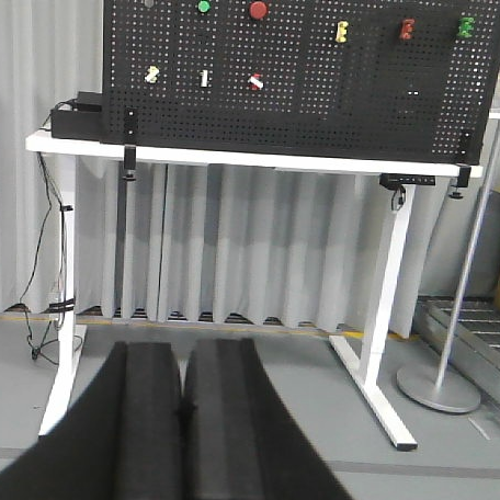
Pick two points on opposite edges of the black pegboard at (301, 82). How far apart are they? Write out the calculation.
True size ≈ 97.9 cm
Opposite edges: (103, 82), (495, 82)
Size in pixels = 495 − 103 = 392 px
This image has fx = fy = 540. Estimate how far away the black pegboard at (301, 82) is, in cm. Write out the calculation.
Distance = focal length × true size ÷ size in pixels = 540 × 97.9 ÷ 392 = 134.9 cm
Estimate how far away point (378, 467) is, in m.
1.536
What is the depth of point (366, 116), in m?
1.379
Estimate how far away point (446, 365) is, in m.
2.116
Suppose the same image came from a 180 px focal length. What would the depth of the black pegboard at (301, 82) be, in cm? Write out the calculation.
Distance = focal length × true size ÷ size in pixels = 180 × 97.9 ÷ 392 = 45.0 cm
